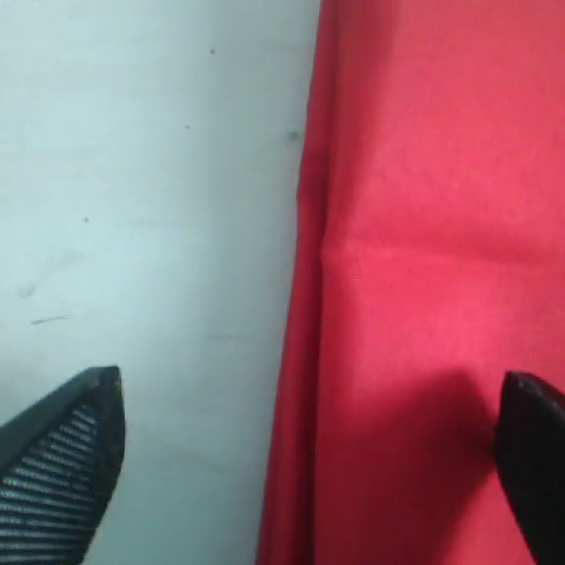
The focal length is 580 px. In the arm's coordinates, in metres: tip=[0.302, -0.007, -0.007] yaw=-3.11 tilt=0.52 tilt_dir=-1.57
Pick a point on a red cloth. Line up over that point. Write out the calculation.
Red cloth: pixel (494, 181)
Where the gripper would land: (317, 407)
Gap right in the picture ≈ 0.042 m
Gap up in the picture ≈ 0.052 m
Picture right, in the arm's axes = (cos(yaw), sin(yaw)) = (cos(-3.11), sin(-3.11)) = (-1.000, -0.032)
Picture up, in the arm's axes = (-sin(yaw), cos(yaw)) = (0.032, -1.000)
Move = gap right · picture right + gap up · picture up = 0.042 · (-1.000, -0.032) + 0.052 · (0.032, -1.000) = (-0.040, -0.053) m
Goal = tip + move = (0.302, -0.007) + (-0.040, -0.053) = (0.262, -0.060) m
Length of the move = √((-0.040)² + (-0.053)²) = 0.066 m
Lined up before moving (within 0.02 m)? 0.066 ≥ 0.02, so no
